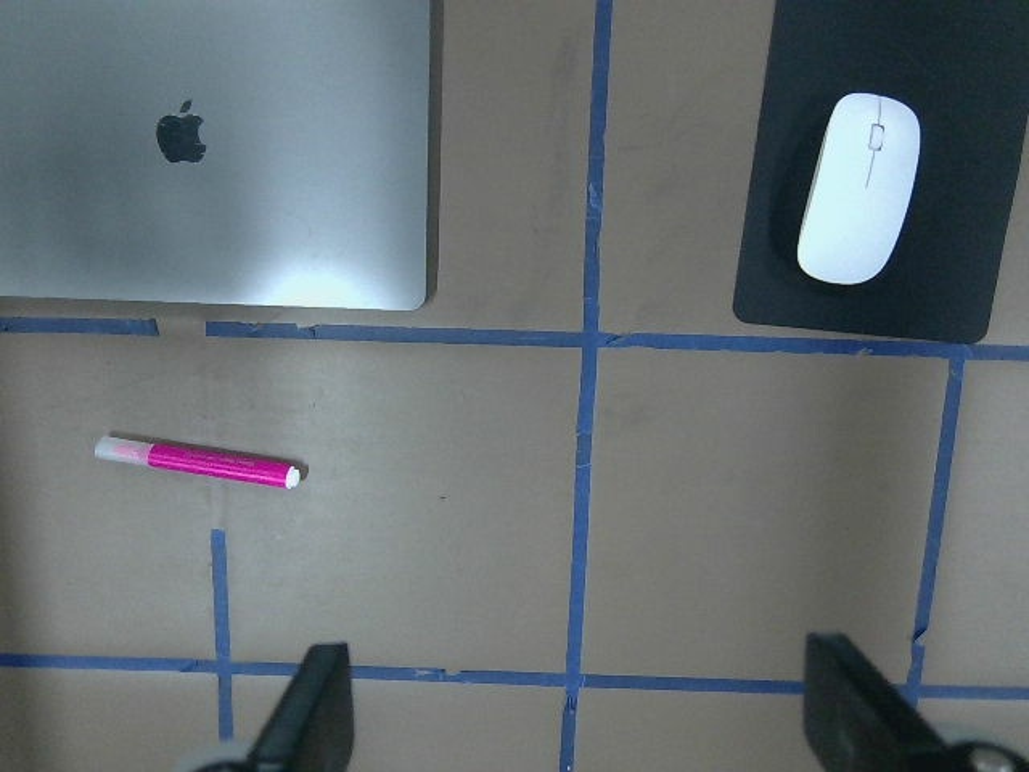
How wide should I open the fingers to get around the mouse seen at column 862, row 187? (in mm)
Somewhere near 60 millimetres.
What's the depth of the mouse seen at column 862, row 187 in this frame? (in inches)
That's 17.4 inches.
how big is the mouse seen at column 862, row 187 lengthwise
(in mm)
Somewhere around 113 millimetres.
